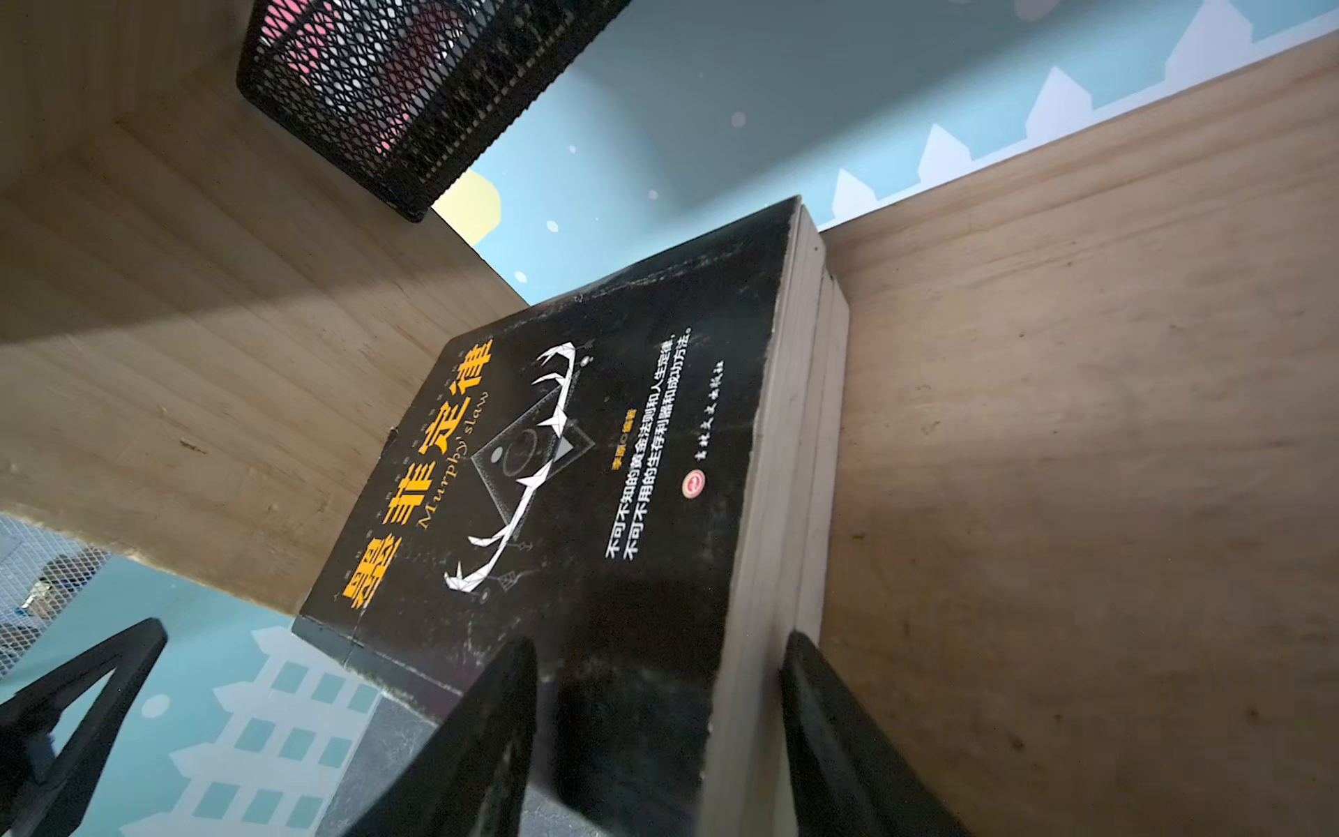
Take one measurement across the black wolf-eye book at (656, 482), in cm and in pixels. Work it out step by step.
Actual span ≈ 13.6 cm
Edges: (539, 714), (799, 203)
Apparent span = √((799 - 539)² + (714 - 203)²) = 573 px
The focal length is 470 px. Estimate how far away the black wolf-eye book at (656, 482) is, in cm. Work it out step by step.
Distance from the camera = focal length · actual span / apparent span = 470 · 13.6 / 573 = 11.2 cm
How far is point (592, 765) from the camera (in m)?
0.086
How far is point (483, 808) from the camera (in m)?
0.072
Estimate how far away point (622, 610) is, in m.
0.099
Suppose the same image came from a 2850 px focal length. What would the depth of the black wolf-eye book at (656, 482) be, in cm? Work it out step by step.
Distance from the camera = focal length · actual span / apparent span = 2850 · 13.6 / 573 = 67.6 cm
